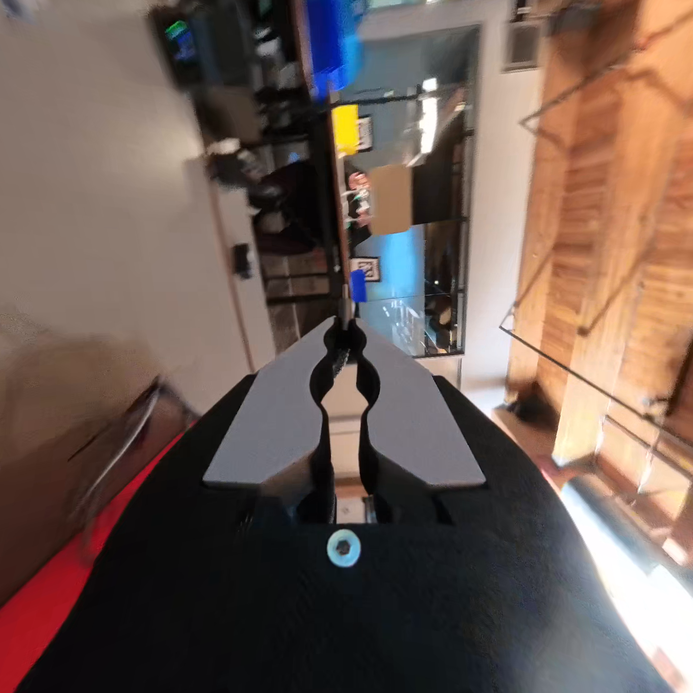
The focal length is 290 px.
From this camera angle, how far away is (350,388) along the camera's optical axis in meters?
4.601

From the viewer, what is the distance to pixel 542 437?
388.4cm

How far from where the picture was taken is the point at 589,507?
91.45 inches

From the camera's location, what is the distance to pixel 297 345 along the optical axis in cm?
11.1

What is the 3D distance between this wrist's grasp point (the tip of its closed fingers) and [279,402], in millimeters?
76

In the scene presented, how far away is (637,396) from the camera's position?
2733 mm

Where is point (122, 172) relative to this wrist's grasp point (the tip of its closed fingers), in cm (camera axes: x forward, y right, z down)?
(13.6, -22.3, -16.0)

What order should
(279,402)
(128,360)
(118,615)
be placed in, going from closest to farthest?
(118,615) → (279,402) → (128,360)

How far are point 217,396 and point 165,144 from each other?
0.337 meters

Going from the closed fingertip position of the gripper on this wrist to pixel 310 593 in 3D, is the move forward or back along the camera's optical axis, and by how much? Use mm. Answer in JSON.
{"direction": "back", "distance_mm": 108}

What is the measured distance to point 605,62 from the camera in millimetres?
2762

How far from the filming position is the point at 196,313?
0.402 meters

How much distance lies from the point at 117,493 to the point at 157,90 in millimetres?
450

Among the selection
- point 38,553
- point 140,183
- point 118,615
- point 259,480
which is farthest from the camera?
point 140,183

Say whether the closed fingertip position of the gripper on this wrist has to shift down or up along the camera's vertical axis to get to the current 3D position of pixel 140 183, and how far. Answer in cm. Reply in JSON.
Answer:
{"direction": "up", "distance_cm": 16.1}

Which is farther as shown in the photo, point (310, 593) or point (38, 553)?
point (38, 553)

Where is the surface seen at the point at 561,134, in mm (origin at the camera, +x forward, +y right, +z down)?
(3198, 2364, -2337)

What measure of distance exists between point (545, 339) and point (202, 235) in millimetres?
4601

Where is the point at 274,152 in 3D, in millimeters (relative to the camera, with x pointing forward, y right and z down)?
(3235, -805, -2159)

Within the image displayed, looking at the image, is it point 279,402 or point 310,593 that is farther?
point 279,402

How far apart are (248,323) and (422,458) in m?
0.565

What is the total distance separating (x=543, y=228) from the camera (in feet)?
11.663

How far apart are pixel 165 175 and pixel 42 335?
0.825 feet

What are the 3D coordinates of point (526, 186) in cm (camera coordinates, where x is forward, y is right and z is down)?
(347.0, 215.2, -191.0)

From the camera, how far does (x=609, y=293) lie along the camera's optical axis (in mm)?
2634

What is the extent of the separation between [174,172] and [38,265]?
9.41 inches

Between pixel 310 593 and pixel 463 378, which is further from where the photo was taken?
pixel 463 378
